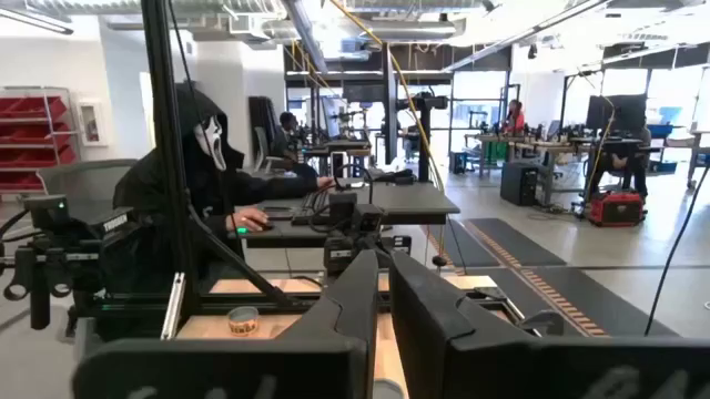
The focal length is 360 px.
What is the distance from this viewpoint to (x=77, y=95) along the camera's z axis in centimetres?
481.9

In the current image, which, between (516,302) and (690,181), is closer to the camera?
(516,302)

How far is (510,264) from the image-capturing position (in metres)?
3.08

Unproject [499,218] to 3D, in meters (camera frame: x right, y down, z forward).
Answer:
(1.743, 0.191, 4.280)

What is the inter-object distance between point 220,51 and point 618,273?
18.031 feet

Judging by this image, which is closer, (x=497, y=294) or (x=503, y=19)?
(x=497, y=294)

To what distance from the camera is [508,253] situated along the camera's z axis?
328.8 cm

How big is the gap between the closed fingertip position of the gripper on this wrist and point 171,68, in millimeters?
749

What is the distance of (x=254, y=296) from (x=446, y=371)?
85.7cm

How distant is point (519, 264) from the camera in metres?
3.07

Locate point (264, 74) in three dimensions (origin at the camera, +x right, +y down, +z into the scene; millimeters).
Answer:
(-1315, -1919, 5420)

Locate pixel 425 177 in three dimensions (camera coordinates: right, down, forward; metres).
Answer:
(0.326, -0.111, 1.620)

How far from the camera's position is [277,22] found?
16.772 ft

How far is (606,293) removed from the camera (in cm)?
257.7

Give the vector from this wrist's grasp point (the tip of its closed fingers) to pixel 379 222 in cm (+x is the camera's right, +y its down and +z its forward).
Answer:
(4.2, 1.9, 58.4)

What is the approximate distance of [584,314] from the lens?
2.31 meters

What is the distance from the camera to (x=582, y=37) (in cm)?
512.5

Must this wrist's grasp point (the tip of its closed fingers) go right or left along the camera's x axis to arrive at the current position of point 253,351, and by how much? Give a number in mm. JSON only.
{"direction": "left", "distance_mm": 20}

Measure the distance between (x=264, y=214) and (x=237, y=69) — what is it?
472.0 centimetres

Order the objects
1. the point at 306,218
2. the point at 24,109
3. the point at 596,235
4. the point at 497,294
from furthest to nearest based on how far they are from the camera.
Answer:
the point at 24,109
the point at 596,235
the point at 306,218
the point at 497,294

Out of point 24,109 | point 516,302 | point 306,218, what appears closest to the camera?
point 306,218

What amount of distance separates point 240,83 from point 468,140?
359.2cm

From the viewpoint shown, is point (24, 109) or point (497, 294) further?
point (24, 109)

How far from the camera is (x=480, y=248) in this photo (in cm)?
341.5

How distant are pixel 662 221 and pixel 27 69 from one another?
8.08 metres

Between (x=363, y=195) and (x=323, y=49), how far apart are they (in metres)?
4.61

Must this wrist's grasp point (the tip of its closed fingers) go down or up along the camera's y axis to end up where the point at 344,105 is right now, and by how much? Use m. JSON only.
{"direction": "up", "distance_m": 1.408}
